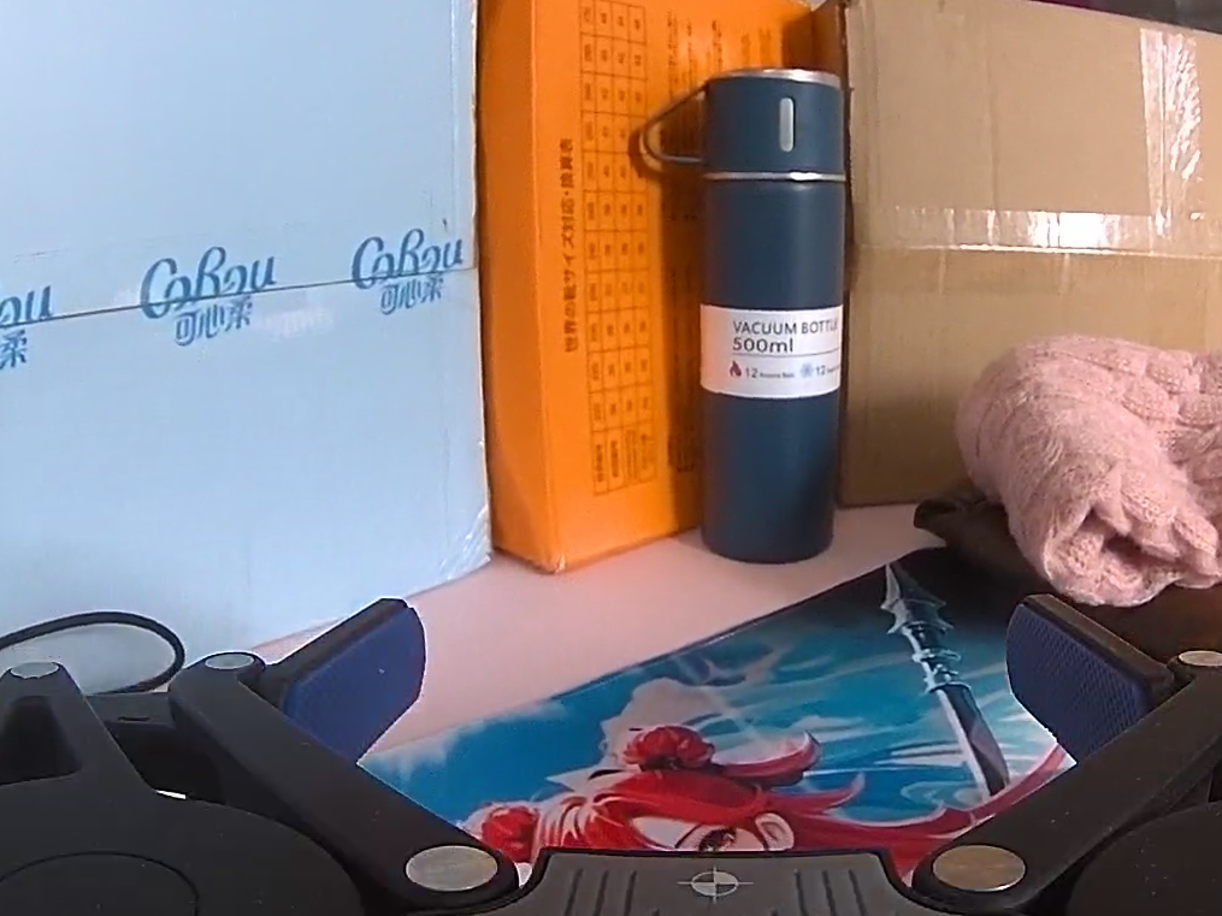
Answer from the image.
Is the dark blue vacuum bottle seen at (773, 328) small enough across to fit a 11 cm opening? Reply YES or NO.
YES
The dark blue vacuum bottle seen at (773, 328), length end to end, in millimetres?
Somewhere around 221 mm.
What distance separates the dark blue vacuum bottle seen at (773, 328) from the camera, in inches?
It's roughly 15.3 in from the lens.
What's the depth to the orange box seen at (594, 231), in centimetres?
Its depth is about 39.0 cm.
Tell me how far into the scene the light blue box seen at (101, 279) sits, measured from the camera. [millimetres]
It's 249 mm away.
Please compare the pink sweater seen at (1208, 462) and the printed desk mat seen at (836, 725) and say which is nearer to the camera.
The printed desk mat is nearer.
